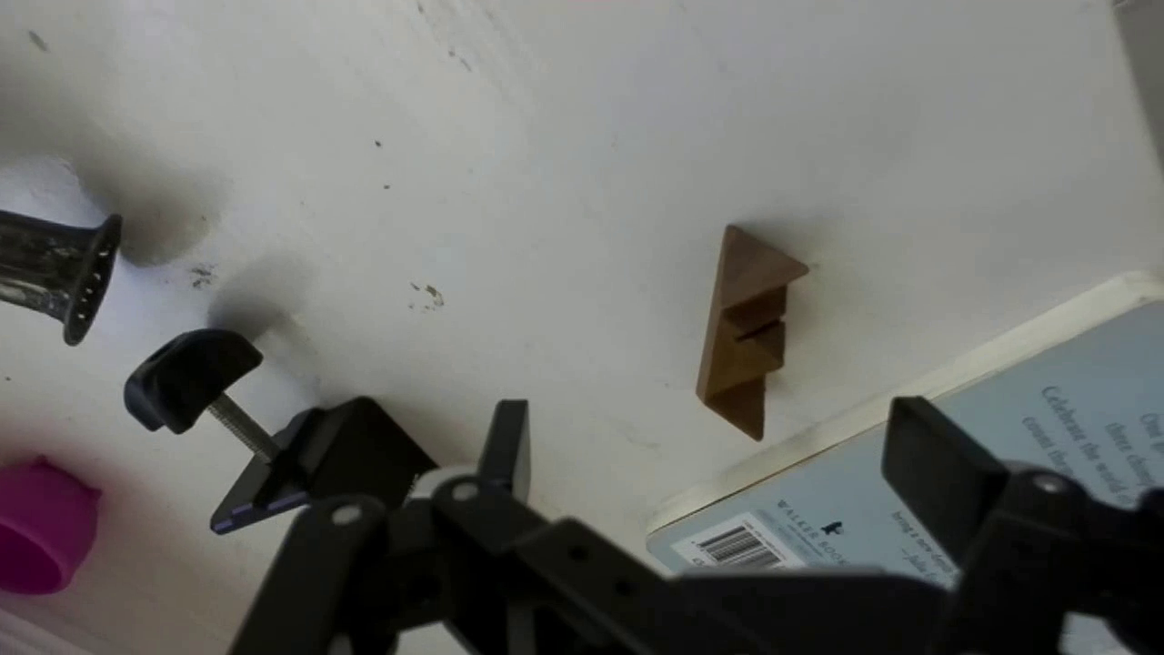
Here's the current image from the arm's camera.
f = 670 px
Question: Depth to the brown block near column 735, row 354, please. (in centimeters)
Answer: Estimated at 18.7 centimeters.

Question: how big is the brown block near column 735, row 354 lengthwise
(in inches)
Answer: 2.0 inches or so.

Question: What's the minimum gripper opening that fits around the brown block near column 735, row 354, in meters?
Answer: It's about 0.023 meters across.

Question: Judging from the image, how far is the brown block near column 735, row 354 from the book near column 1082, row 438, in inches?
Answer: Around 4.9 inches.

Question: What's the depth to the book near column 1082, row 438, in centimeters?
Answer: Roughly 21.4 centimeters from the viewpoint.

